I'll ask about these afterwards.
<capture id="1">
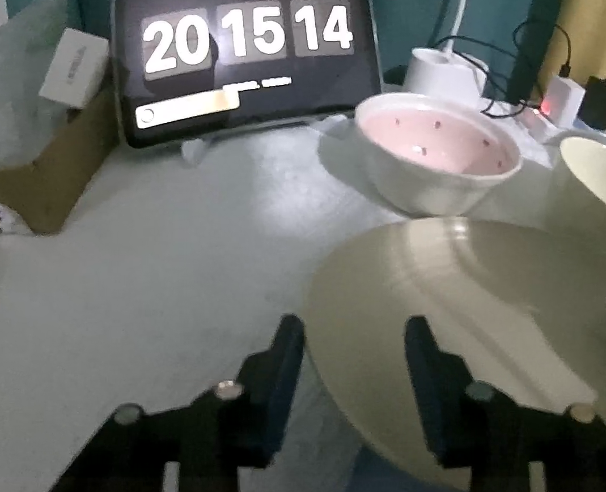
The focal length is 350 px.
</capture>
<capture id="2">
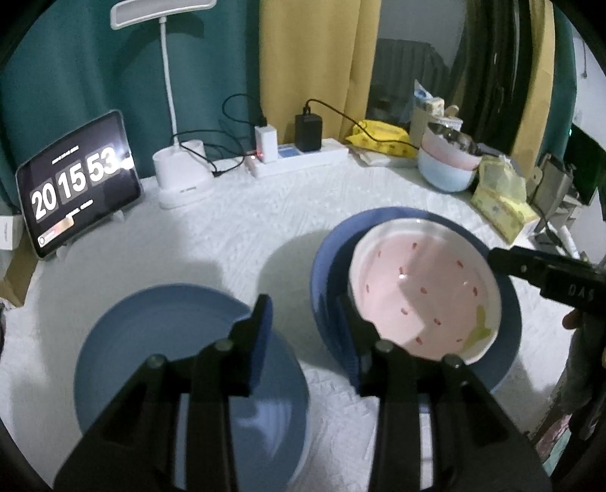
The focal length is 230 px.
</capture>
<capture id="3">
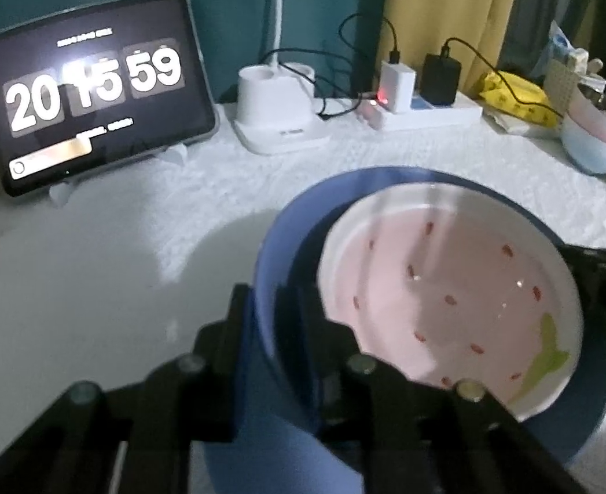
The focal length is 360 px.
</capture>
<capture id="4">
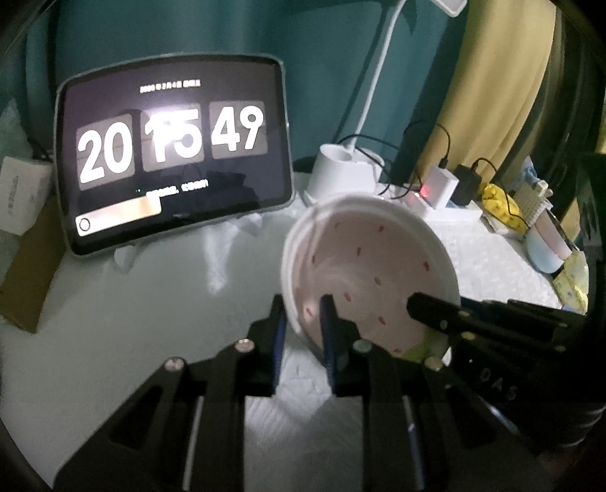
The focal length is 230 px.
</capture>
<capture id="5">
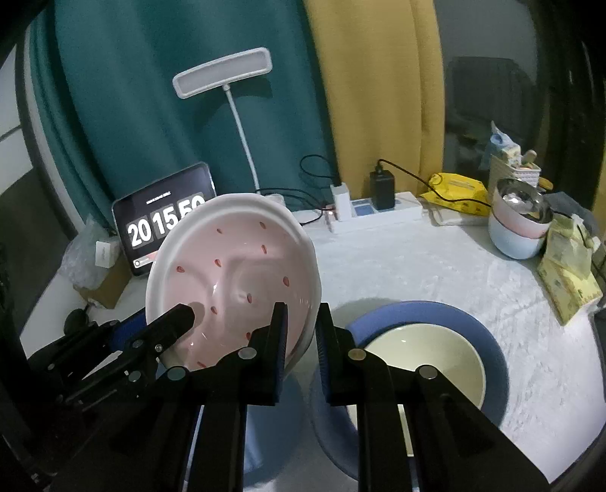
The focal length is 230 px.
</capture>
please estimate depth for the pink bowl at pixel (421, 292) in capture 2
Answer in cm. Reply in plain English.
The camera sees the pink bowl at pixel (421, 292) in capture 2 at a depth of 18.5 centimeters.
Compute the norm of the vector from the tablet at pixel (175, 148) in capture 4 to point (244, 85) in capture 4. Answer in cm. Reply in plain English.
As the crow flies, the tablet at pixel (175, 148) in capture 4 to point (244, 85) in capture 4 is 9.5 centimeters.
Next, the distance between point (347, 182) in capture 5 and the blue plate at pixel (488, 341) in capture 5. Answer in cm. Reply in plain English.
The Euclidean distance from point (347, 182) in capture 5 to the blue plate at pixel (488, 341) in capture 5 measures 37.6 centimeters.
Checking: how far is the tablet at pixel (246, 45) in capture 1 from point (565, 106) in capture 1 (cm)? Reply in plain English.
The distance from the tablet at pixel (246, 45) in capture 1 to point (565, 106) in capture 1 is 34.9 centimeters.
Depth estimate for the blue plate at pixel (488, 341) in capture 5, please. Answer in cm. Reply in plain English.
The photo places the blue plate at pixel (488, 341) in capture 5 at a depth of 13.8 centimeters.
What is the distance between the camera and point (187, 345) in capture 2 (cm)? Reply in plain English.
The depth of point (187, 345) in capture 2 is 16.7 centimeters.
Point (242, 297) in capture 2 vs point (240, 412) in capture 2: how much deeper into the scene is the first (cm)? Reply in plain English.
Point (242, 297) in capture 2 sits deeper in the scene than point (240, 412) in capture 2, by 8.7 centimeters.
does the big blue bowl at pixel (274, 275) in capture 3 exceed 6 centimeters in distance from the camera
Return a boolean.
true
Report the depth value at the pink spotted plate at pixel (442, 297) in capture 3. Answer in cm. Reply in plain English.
Along the camera's viewing axis, the pink spotted plate at pixel (442, 297) in capture 3 is 18.1 centimeters out.
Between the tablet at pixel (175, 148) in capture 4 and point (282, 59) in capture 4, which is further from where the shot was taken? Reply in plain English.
Comparing the tablet at pixel (175, 148) in capture 4 and point (282, 59) in capture 4, the more distant object is point (282, 59) in capture 4.
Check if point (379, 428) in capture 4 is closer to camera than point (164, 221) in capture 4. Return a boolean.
true
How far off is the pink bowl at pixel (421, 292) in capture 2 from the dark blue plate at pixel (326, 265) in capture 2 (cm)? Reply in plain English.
Between the dark blue plate at pixel (326, 265) in capture 2 and the pink bowl at pixel (421, 292) in capture 2, the distance is 10.1 centimeters.
